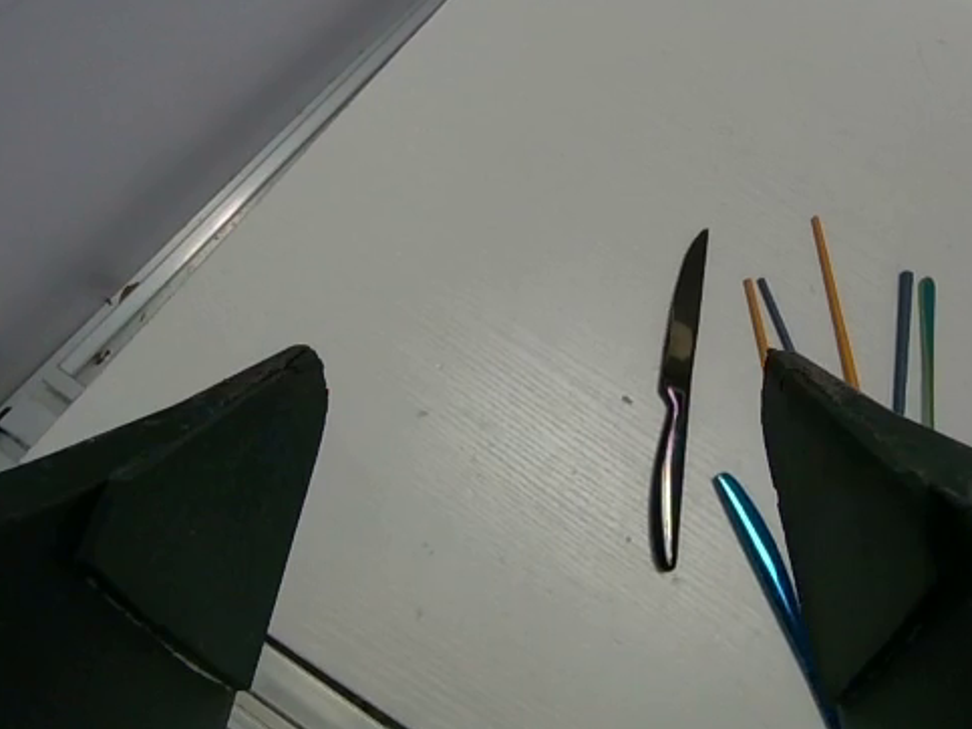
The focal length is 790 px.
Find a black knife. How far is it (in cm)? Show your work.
Pixel: (681, 389)
Opposite edges: (658, 570), (689, 246)
Size in the image = √((689 - 658)² + (570 - 246)²) = 325 px
Real size ≈ 20.2 cm
Depth = focal length × real size / size in the image = 790 × 20.2 / 325 = 49.1 cm
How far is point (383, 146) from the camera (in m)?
0.51
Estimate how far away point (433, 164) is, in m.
0.51
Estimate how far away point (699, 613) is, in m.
0.44
